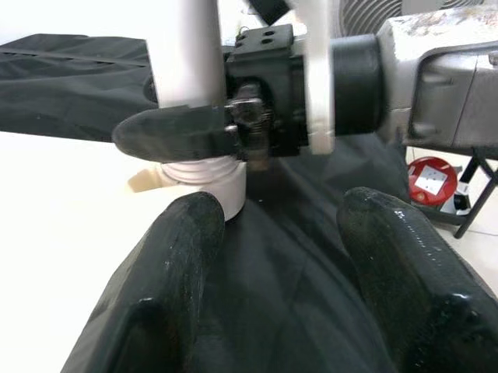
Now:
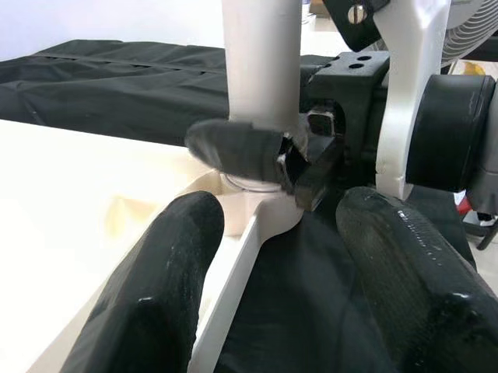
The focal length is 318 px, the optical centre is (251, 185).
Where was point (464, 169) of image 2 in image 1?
moved
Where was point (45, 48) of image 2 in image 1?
[4, 43]
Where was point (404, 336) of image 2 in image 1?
on the gripper
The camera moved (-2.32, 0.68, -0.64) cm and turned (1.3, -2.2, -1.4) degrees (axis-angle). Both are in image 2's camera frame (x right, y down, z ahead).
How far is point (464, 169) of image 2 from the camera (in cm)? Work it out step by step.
Match in image 1: it moved, so can't triangulate
Depth by eye ≈ 11.4 cm
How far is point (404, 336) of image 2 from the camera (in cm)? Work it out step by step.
Match in image 1: it moves with the camera, so can't triangulate
Depth by eye ≈ 6.4 cm
